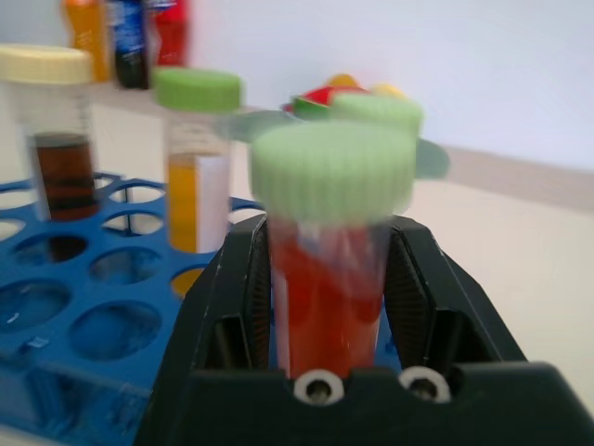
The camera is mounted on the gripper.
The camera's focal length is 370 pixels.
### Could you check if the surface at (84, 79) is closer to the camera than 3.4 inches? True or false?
false

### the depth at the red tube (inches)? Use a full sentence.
The red tube lies at roughly 3.3 inches from the camera.

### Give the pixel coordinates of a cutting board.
The camera can't see the cutting board from here.

